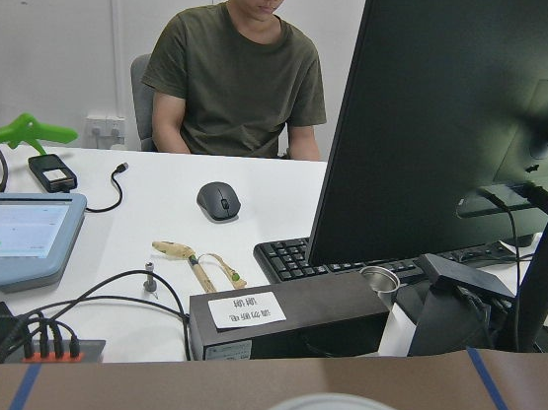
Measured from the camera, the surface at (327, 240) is 484mm away.
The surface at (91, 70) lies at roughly 2083mm from the camera.
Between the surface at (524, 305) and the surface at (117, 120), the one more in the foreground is the surface at (524, 305).
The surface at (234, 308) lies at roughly 522mm from the camera.
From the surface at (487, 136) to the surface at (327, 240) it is 199mm.
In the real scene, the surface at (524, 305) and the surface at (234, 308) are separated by 344mm, point to point.
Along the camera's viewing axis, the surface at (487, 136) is 469mm out.
